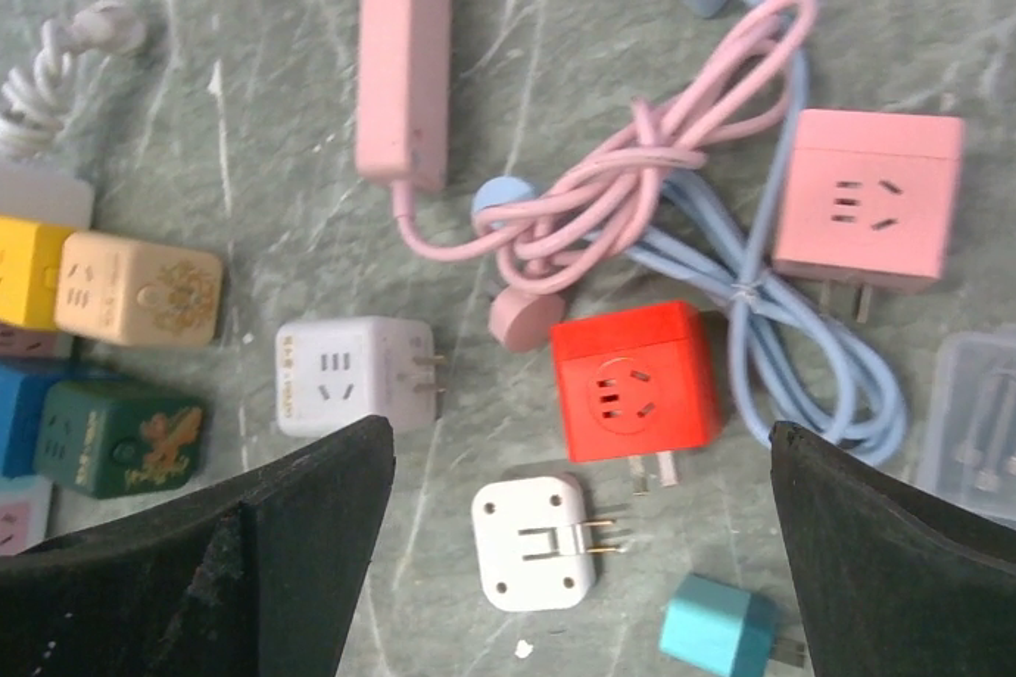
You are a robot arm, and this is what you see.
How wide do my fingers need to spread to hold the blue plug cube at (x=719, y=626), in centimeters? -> The width of the blue plug cube at (x=719, y=626) is 4.5 centimeters.
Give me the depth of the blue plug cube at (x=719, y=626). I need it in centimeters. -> The distance between the lens and the blue plug cube at (x=719, y=626) is 26.5 centimeters.
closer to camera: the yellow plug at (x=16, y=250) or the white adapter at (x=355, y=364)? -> Comparing the yellow plug at (x=16, y=250) and the white adapter at (x=355, y=364), the smaller distance from the camera belongs to the white adapter.
